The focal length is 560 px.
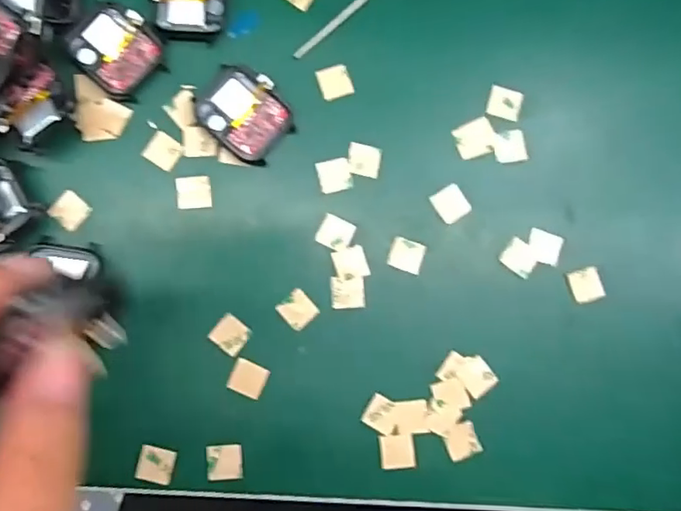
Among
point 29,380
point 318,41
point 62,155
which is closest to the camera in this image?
point 29,380

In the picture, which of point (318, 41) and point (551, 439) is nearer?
point (318, 41)

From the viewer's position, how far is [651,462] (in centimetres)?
31.5

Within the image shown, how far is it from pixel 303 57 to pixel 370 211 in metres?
0.09

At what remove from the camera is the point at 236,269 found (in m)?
0.27

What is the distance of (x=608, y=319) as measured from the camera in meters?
0.32

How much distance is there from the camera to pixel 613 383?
31.4 centimetres

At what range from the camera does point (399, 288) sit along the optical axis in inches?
11.43

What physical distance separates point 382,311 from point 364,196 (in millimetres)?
57

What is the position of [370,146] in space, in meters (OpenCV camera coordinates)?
(0.014, -0.056, 0.288)

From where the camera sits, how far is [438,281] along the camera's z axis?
29.5 cm

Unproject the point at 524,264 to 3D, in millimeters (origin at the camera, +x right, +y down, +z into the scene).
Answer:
(89, 3, 304)

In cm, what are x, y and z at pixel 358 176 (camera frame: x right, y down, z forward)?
(0.8, -4.0, 28.6)

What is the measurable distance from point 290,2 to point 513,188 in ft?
0.49

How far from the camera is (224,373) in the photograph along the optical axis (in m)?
0.27

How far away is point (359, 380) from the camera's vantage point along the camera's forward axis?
0.29m

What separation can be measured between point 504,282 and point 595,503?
0.11 m

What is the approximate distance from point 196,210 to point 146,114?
0.178 feet

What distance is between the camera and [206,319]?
0.27m

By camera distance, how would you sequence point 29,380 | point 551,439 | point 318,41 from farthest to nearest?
point 551,439 → point 318,41 → point 29,380

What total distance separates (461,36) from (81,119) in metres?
0.20

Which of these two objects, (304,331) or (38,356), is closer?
(38,356)
